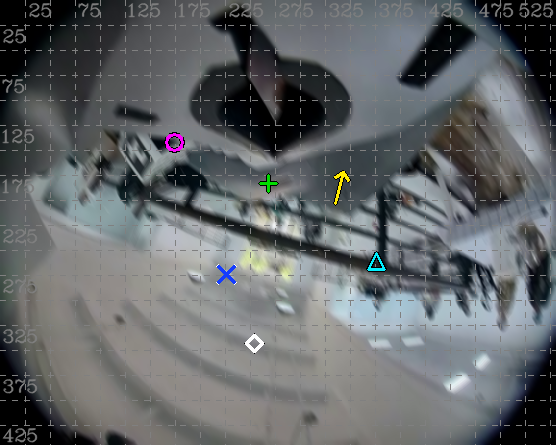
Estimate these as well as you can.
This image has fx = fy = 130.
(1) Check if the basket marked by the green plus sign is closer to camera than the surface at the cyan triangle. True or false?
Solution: true
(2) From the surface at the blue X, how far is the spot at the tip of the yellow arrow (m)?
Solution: 6.89
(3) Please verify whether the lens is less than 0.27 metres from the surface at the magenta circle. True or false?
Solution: true
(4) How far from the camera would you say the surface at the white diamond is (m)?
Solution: 3.07
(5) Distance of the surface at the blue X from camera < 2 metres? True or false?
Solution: false
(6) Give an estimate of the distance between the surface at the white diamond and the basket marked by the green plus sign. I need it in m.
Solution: 4.65
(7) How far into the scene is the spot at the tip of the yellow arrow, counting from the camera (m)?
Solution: 0.45
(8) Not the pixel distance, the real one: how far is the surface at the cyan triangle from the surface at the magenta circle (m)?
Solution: 0.98
